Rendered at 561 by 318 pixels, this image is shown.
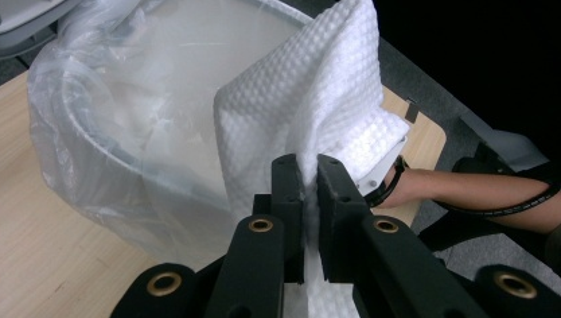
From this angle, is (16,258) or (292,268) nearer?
(292,268)

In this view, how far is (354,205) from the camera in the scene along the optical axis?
78 millimetres

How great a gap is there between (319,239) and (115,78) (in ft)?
0.63

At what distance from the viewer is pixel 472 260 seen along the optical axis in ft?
4.12

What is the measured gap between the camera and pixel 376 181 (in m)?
0.30

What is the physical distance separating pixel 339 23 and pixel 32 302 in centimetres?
40.9

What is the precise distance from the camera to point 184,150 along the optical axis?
0.982 ft

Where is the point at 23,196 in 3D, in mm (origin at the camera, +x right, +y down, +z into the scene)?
(-313, 45, 350)

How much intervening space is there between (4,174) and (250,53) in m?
0.34

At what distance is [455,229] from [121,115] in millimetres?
624

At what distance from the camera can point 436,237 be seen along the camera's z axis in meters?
0.64

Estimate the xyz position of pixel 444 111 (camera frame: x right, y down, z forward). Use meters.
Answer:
(0.846, -0.246, 1.503)

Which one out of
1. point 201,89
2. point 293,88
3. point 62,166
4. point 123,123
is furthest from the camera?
point 201,89

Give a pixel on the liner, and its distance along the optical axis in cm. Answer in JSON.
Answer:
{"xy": [94, 99], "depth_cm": 18.9}

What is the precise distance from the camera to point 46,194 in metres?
0.36

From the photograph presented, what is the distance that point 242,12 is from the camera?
0.25 metres

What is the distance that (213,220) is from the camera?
6.67 inches

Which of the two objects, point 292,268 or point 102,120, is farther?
point 102,120
